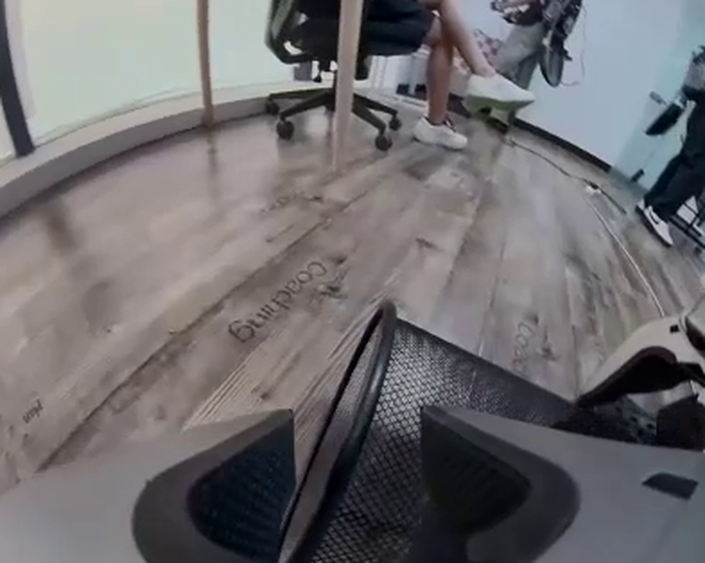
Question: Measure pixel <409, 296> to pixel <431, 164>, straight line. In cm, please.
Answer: They're about 72.3 cm apart.

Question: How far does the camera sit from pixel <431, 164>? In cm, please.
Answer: Roughly 97.1 cm.

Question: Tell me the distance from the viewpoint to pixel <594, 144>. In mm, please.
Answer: It's roughly 1948 mm from the lens.

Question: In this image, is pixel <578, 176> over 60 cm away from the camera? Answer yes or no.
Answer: yes

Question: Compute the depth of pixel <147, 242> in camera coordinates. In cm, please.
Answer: Roughly 45.8 cm from the viewpoint.

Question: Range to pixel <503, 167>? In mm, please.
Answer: Estimated at 1151 mm.

